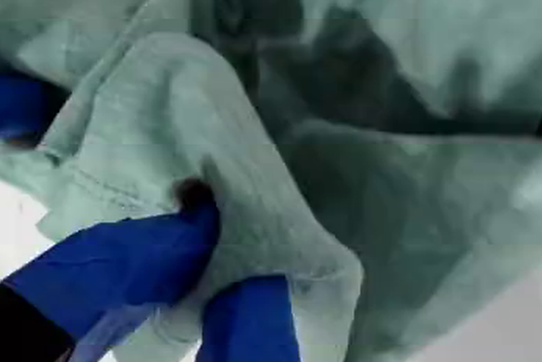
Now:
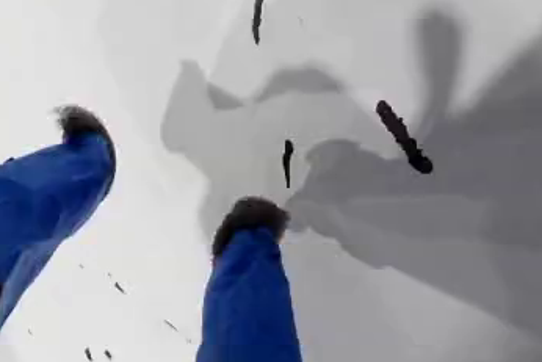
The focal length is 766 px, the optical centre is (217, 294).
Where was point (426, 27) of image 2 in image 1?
out of view
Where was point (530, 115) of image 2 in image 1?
out of view
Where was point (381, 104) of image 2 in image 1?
out of view
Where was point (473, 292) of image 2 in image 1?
out of view
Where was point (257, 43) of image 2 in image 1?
out of view
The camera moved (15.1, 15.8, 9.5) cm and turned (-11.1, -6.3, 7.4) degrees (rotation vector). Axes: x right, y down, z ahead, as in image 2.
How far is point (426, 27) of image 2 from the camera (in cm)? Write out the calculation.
Same point in image 1: out of view, so can't triangulate
Depth by eye: about 13.7 cm
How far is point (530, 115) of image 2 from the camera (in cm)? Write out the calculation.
Same point in image 1: out of view, so can't triangulate
Depth by eye: about 13.0 cm
